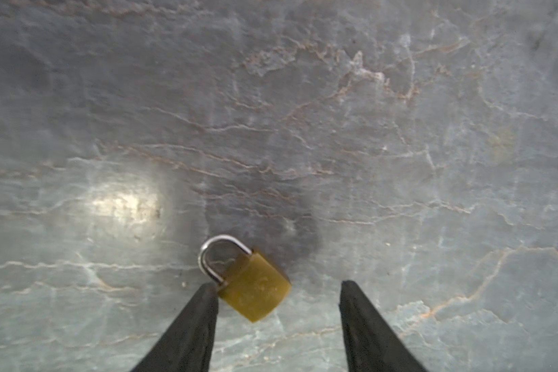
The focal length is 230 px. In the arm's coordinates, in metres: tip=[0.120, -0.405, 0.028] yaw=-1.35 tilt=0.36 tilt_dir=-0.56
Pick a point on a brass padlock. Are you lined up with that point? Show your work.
Brass padlock: pixel (251, 284)
Going straight down, the gripper lands at: (268, 288)
Error right in the image ≈ -0.008 m
Error up in the image ≈ 0.003 m
Image right, in the arm's axes = (cos(yaw), sin(yaw)) = (cos(-1.35), sin(-1.35)) = (0.219, -0.976)
Image up, in the arm's axes = (-sin(yaw), cos(yaw)) = (0.976, 0.219)
Move = error right · image right + error up · image up = -0.008 · (0.219, -0.976) + 0.003 · (0.976, 0.219) = (0.001, 0.008) m
Target = tip + move = (0.120, -0.405) + (0.001, 0.008) = (0.121, -0.397) m
Length of the move = √(0.001² + 0.008²) = 0.008 m
Lined up (within 0.02 m)? 0.008 < 0.02, so yes
